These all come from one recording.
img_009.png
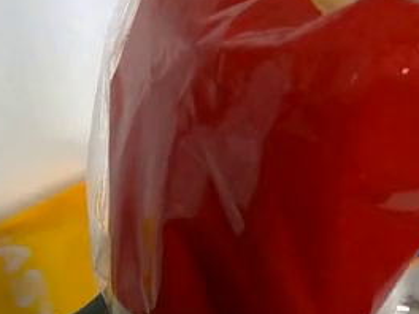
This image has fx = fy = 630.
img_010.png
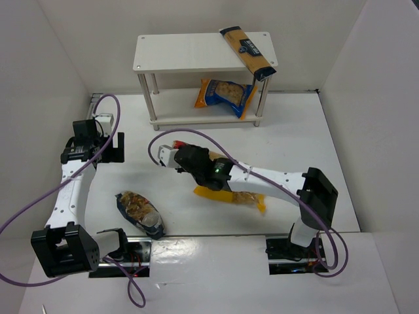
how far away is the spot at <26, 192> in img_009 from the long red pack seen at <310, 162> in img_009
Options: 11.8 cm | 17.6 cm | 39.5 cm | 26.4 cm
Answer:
26.4 cm
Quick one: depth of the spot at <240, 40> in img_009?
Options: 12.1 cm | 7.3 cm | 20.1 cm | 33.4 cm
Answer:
7.3 cm
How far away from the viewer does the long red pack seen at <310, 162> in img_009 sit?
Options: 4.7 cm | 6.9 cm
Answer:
6.9 cm
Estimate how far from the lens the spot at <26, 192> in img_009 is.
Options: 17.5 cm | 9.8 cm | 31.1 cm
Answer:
31.1 cm
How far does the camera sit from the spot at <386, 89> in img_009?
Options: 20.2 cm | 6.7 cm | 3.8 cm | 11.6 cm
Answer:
6.7 cm
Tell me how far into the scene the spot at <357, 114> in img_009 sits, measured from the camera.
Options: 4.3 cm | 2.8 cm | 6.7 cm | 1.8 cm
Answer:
6.7 cm
